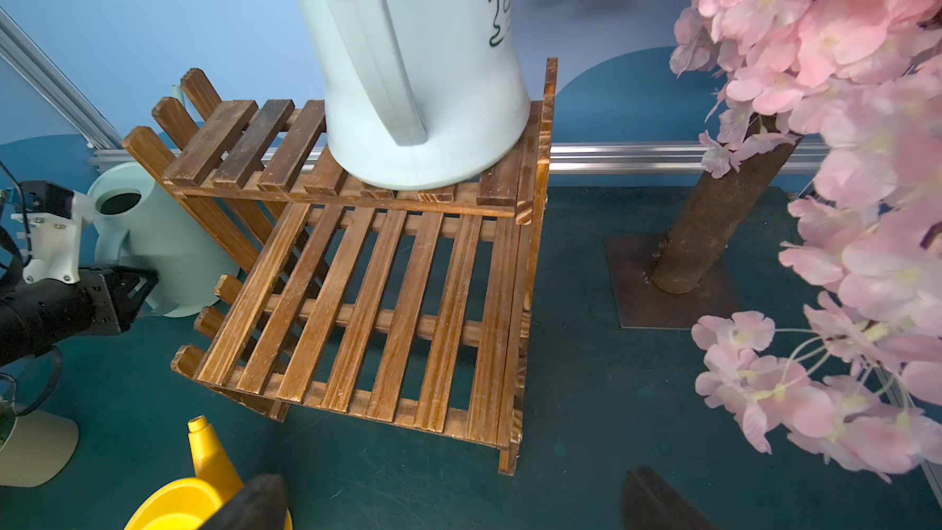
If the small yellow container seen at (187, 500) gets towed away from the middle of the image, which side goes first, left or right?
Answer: left
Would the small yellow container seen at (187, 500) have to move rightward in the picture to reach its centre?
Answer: yes
